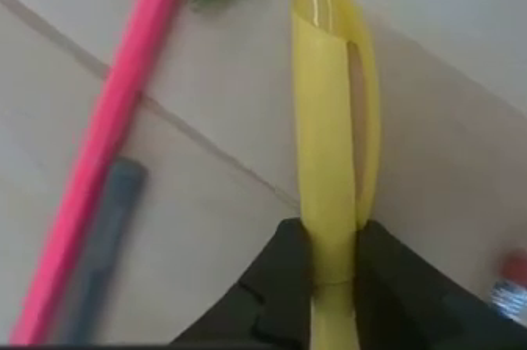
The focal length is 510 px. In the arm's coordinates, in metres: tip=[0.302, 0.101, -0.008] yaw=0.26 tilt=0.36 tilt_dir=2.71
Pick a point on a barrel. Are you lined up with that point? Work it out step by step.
Barrel: pixel (326, 208)
Spot straight below the gripper: (332, 231)
Offset right in the image ~ 0.001 m
Offset up in the image ~ 0.009 m
Image right, in the arm's axes = (cos(yaw), sin(yaw)) = (cos(0.26), sin(0.26)) = (0.966, 0.257)
Image up, in the arm's axes = (-sin(yaw), cos(yaw)) = (-0.257, 0.966)
Move = offset right * image right + offset up * image up = 0.001 * (0.966, 0.257) + 0.009 * (-0.257, 0.966) = (-0.001, 0.009) m
Target = tip + move = (0.302, 0.101) + (-0.001, 0.009) = (0.301, 0.110) m
Distance to move = sqrt((-0.001)**2 + 0.009**2) = 0.009 m
Lined up (within 0.02 m)? 0.009 < 0.02, so yes
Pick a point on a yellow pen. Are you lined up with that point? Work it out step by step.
Yellow pen: pixel (326, 103)
Spot straight below the gripper: (332, 231)
Offset right in the image ~ 0.001 m
Offset up in the image ~ 0.030 m
Image right, in the arm's axes = (cos(yaw), sin(yaw)) = (cos(0.26), sin(0.26)) = (0.966, 0.257)
Image up, in the arm's axes = (-sin(yaw), cos(yaw)) = (-0.257, 0.966)
Move = offset right * image right + offset up * image up = 0.001 * (0.966, 0.257) + 0.030 * (-0.257, 0.966) = (-0.007, 0.029) m
Target = tip + move = (0.302, 0.101) + (-0.007, 0.029) = (0.295, 0.130) m
Distance to move = sqrt((-0.007)**2 + 0.029**2) = 0.030 m
Lined up (within 0.02 m)? 0.030 >= 0.02, so no
